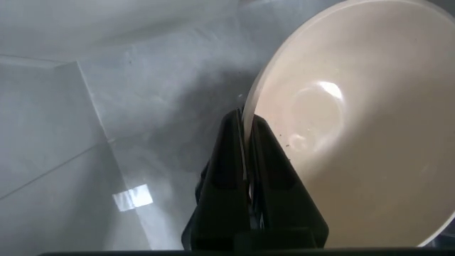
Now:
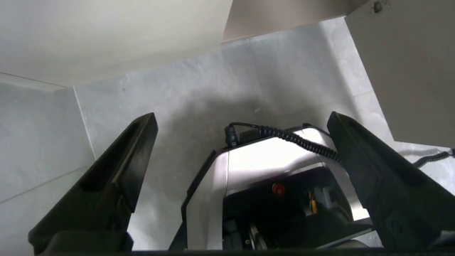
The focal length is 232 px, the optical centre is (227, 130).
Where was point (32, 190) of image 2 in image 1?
[40, 177]
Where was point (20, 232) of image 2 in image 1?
[32, 222]
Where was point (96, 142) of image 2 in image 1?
[106, 120]
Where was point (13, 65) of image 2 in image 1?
out of view
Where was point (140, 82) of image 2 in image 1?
[147, 53]
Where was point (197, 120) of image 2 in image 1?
[212, 94]
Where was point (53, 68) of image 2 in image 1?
[41, 46]
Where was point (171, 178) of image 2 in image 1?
[185, 156]
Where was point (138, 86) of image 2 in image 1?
[146, 58]
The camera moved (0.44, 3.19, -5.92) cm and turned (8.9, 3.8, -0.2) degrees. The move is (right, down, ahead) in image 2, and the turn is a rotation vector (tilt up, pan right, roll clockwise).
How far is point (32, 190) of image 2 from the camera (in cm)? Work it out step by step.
Match in image 1: (40, 177)
Lens distortion: small
Corrected for the turn = (40, 177) rotated by (-8.9, -3.8, 0.2) degrees = (3, 219)
Parallax in x = 3 − 32 = -29 px
Pixels from centre = 3 − 227 = -224 px
Depth = (focal length × move right − pixels from centre × move ahead) / parallax = (232 × 0.44 − (-224) × (-5.92)) / (-29) = (102.08 − 1326.08) / (-29) = -1224 / (-29) = 42.2 cm
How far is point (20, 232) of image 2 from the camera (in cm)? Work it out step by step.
Match in image 1: (32, 222)
Lens distortion: small
Corrected for the turn = (32, 222) rotated by (-8.9, -3.8, 0.2) degrees = (-14, 274)
Parallax in y = 274 − 232 = 42 px
Pixels from centre = 274 − 130 = 144 px
Depth = (focal length × move down − pixels from centre × move ahead) / parallax = (232 × 3.19 − 144 × (-5.92)) / 42 = (740.08 − (-852.48)) / 42 = 1592.56 / 42 = 37.9 cm
